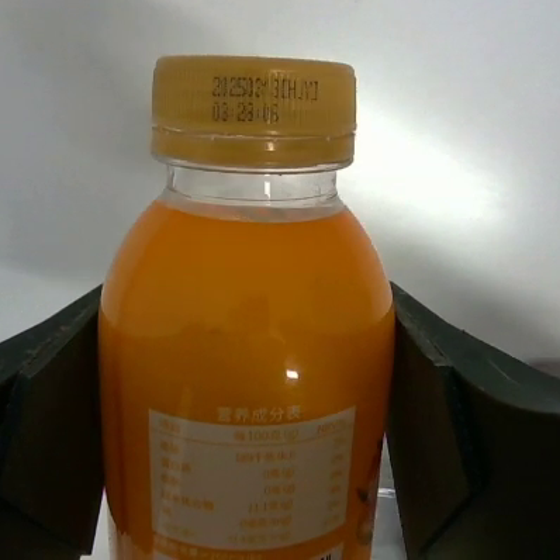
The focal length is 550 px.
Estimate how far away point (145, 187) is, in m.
0.244
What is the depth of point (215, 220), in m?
0.099
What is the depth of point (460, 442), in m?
0.078
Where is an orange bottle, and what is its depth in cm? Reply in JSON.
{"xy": [246, 324], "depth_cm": 9.0}
